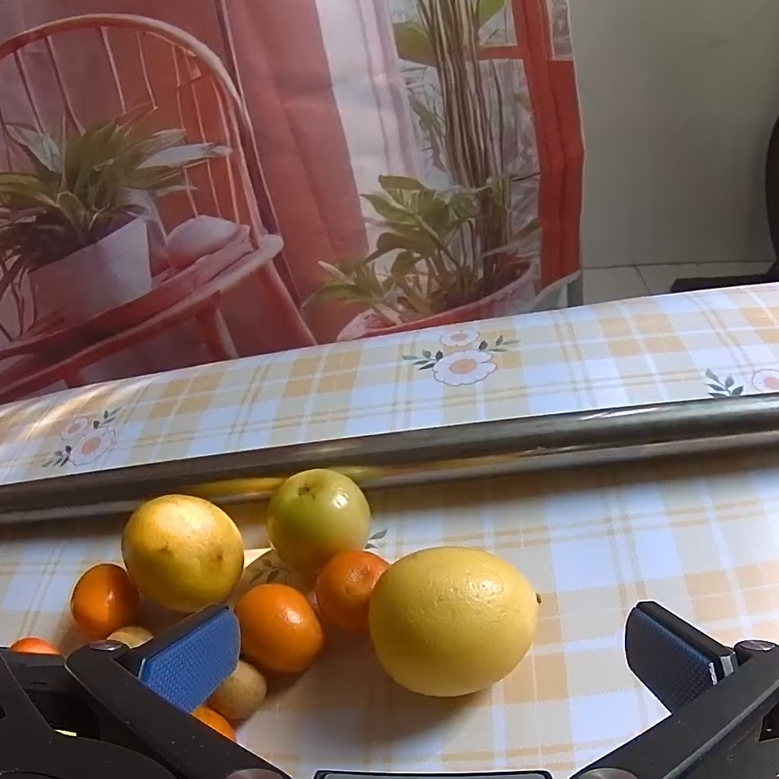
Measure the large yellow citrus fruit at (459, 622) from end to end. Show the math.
True size ≈ 5.8 cm
Edge pixels: (369, 613), (533, 631)
Size in pixels = √((533 − 369)² + (631 − 613)²) = 165 px
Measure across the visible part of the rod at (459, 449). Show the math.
True size ≈ 2.6 cm
Edge pixels: (457, 424), (462, 478)
Size in pixels = √((462 − 457)² + (478 − 424)²) = 54 px
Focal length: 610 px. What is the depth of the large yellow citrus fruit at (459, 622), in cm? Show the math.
Depth = focal length × true size ÷ size in pixels = 610 × 5.8 ÷ 165 = 21.4 cm
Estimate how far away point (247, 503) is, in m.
0.313
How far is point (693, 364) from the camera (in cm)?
33.7
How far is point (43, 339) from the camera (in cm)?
56.9
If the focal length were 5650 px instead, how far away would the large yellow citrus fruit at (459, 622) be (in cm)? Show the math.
Depth = focal length × true size ÷ size in pixels = 5650 × 5.8 ÷ 165 = 198.6 cm
